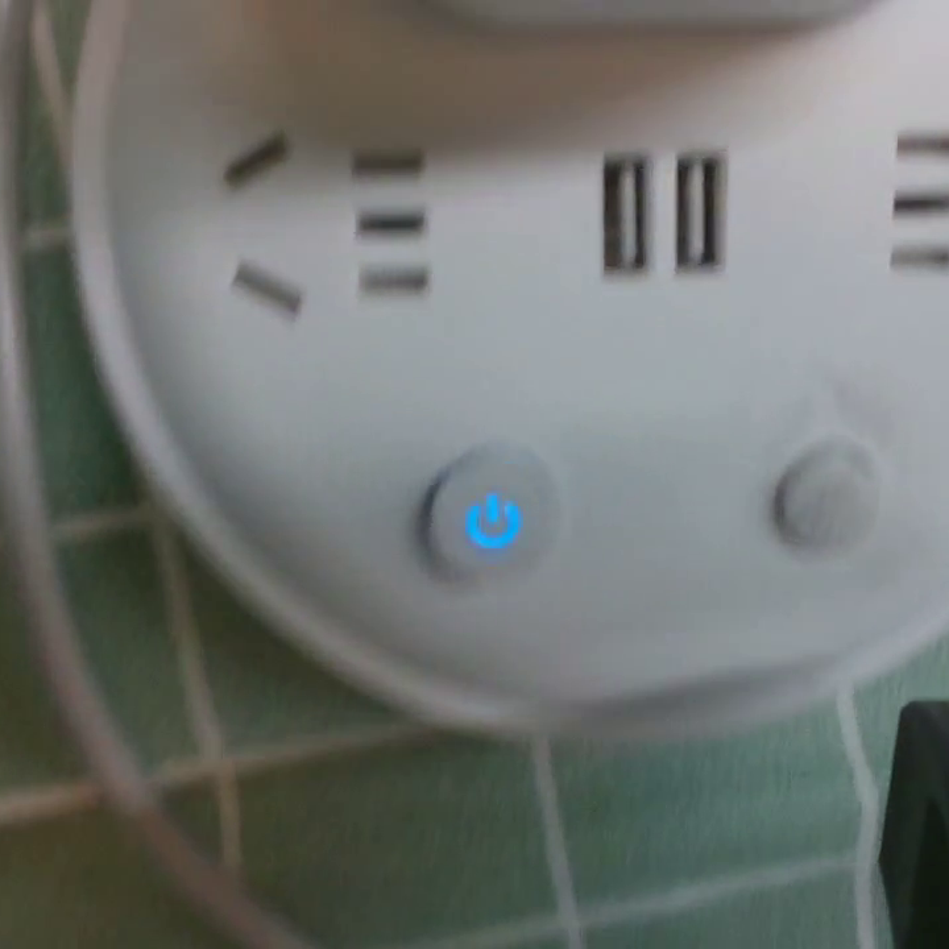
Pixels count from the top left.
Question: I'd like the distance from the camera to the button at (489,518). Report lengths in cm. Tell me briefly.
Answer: Around 14.2 cm.

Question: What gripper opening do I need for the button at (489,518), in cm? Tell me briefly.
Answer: Somewhere near 1.6 cm.

